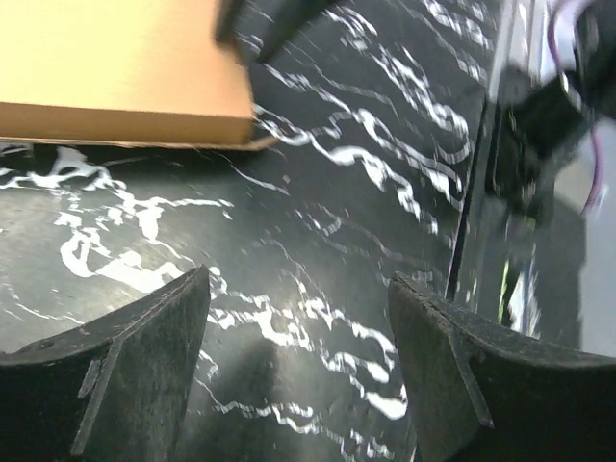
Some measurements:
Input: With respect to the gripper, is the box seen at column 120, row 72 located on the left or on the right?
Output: Left
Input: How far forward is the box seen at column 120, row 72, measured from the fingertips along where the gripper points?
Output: 4.2 in
